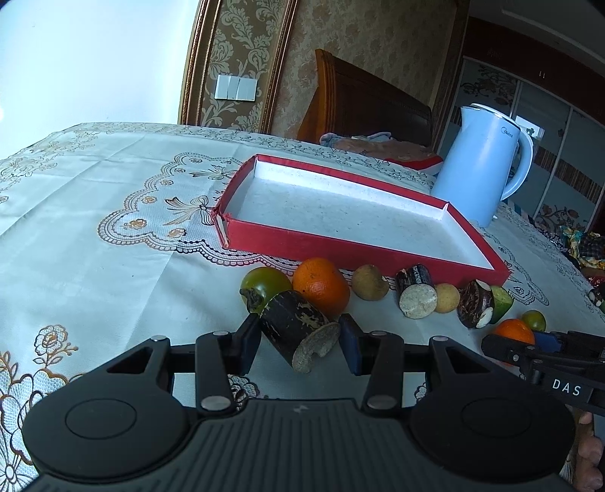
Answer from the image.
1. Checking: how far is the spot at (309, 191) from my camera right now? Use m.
around 0.390 meters
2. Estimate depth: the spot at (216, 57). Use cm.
around 77.8 centimeters
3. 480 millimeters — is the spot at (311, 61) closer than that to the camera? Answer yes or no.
no
